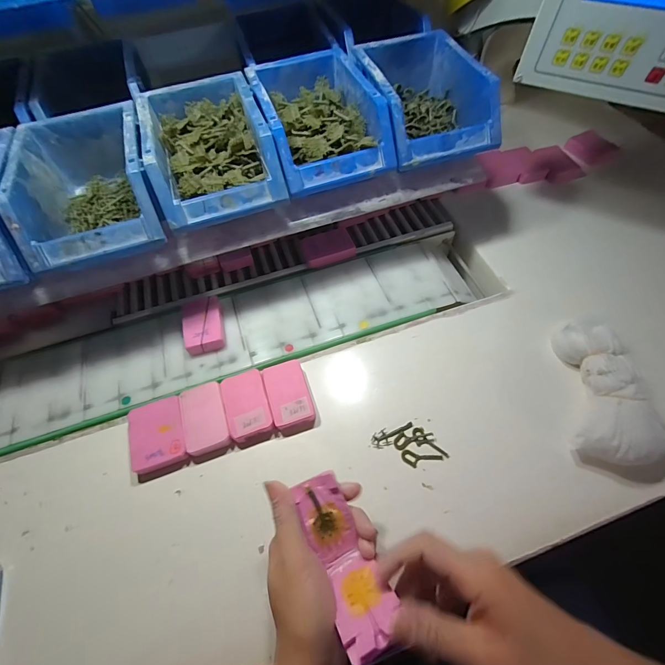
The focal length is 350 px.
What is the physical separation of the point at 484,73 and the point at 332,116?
0.173 m

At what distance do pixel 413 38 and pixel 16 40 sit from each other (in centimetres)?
50.7

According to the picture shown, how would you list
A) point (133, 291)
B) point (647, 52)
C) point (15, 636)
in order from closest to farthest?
point (15, 636) → point (647, 52) → point (133, 291)

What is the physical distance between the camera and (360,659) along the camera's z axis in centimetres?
21.7

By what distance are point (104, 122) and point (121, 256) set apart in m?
0.156

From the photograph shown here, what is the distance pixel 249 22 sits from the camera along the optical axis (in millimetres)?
476

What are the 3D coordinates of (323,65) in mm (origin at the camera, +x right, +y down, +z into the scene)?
(-11, -332, 432)

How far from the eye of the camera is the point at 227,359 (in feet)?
1.361

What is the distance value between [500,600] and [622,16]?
1.634 feet

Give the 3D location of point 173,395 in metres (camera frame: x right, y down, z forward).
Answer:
(-0.175, 0.069, 0.382)

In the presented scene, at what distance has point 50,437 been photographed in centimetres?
38.1

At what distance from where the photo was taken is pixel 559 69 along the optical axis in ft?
1.210

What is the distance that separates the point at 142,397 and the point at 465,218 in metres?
0.506

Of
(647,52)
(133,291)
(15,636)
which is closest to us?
(15,636)

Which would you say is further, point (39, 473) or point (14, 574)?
point (39, 473)

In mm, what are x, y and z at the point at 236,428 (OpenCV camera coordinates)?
(-99, 100, 359)

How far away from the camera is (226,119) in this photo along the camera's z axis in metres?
0.396

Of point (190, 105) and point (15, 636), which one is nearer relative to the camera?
point (15, 636)

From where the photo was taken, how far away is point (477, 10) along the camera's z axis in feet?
1.683

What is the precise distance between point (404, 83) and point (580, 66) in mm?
207

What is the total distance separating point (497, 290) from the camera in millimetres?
480

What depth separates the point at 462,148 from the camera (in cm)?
39.3
